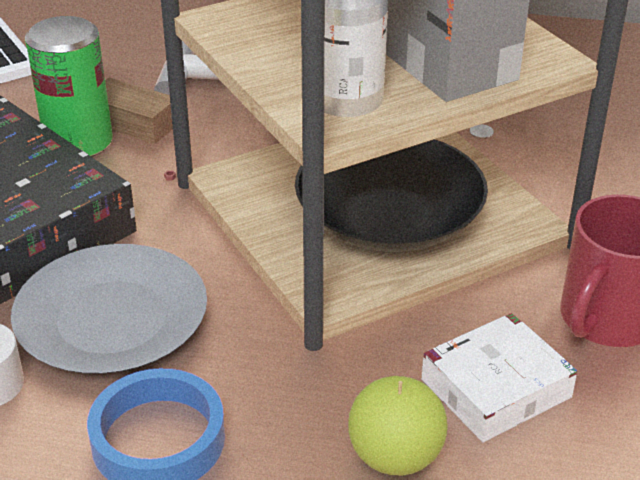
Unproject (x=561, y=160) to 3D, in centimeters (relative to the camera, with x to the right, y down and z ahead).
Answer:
(23.1, -7.6, 106.8)

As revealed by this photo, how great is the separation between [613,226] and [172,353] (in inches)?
14.25

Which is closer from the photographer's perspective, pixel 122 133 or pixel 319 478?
pixel 319 478

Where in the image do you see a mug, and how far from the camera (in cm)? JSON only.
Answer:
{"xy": [605, 272], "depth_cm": 82.0}

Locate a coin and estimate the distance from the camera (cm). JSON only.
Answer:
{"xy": [481, 131], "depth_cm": 110.4}

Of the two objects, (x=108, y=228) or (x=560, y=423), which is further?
(x=108, y=228)

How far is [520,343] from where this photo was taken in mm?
827

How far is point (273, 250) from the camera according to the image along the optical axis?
3.070 feet

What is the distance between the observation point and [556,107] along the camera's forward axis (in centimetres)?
114.4

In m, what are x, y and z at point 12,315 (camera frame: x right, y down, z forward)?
(-0.239, 0.059, 0.868)

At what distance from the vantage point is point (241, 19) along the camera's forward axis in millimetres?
922

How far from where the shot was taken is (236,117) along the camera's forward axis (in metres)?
1.128

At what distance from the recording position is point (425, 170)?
39.37 inches

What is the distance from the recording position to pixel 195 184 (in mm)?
1011

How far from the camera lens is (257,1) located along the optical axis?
94.8 cm

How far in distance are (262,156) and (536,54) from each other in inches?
11.38

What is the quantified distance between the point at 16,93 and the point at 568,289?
0.618m

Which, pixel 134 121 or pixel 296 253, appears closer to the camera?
pixel 296 253

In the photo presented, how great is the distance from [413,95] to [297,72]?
93 mm
